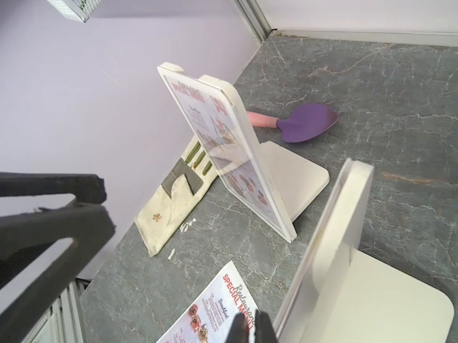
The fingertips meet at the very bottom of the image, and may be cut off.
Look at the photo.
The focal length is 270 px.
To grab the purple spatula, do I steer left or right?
The lateral correction needed for the purple spatula is to the right.
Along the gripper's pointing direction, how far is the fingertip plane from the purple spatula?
Looking down the gripper's axis, the fingertips are behind the purple spatula by 35.7 cm.
